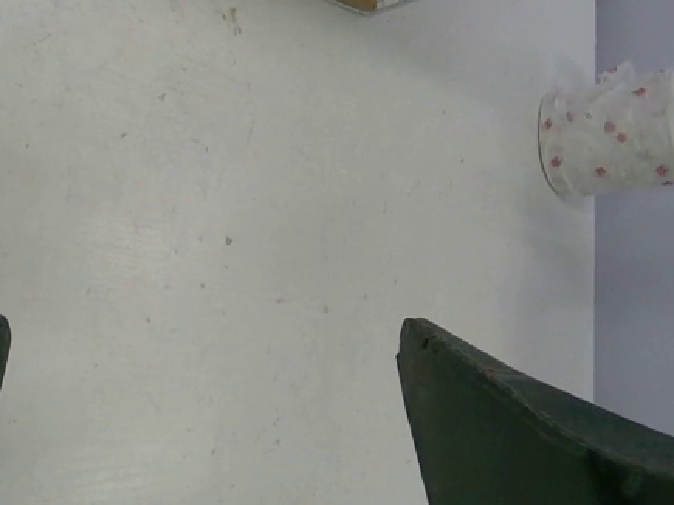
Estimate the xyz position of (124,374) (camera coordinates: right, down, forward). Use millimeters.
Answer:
(-102, 59, 311)

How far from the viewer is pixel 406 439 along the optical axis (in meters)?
0.502

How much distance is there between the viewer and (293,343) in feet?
1.340

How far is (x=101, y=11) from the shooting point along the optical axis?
12.19 inches

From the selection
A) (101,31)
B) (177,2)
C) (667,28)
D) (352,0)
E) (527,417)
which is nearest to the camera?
(527,417)

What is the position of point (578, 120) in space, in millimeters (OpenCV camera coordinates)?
(228, -128, 690)

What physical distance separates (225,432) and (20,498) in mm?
120

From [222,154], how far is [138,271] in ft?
0.286

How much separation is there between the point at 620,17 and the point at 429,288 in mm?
561

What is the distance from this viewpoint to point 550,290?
2.363ft

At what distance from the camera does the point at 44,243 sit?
0.280 meters

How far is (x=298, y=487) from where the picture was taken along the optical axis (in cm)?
40.6

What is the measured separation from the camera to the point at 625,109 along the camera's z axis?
2.188 ft

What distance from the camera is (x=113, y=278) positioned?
30.9cm

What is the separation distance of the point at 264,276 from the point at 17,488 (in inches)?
7.01

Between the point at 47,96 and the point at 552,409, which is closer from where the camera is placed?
the point at 552,409

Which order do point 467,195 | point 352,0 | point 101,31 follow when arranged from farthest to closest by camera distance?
point 467,195
point 352,0
point 101,31

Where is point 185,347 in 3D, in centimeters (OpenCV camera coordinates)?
(-7.9, 5.0, 34.2)

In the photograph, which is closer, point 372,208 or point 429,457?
point 429,457

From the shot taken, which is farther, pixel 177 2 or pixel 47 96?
pixel 177 2

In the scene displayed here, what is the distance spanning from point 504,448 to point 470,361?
0.019 meters

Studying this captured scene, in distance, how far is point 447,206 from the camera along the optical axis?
56.4cm

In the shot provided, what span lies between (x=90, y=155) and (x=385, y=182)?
24.5cm
